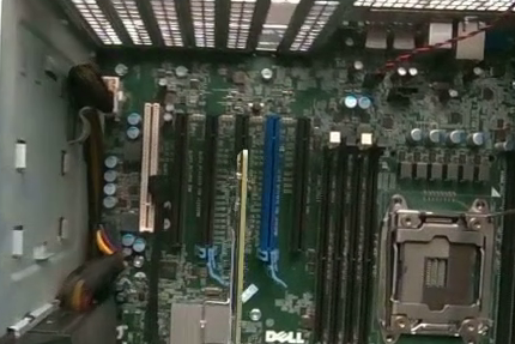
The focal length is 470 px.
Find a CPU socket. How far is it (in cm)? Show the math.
Pixel: (435, 264)
Endpoints: (433, 334), (438, 212)
Span in the image = sqrt((438 - 433)^2 + (334 - 212)^2) = 122 px
Physical span: about 8.3 cm
Depth = focal length * physical span / span in the image = 470 * 8.3 / 122 = 32.0 cm
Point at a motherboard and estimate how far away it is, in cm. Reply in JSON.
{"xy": [393, 288], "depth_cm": 31.8}
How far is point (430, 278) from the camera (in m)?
0.32
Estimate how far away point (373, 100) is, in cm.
31.9
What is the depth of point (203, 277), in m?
0.33
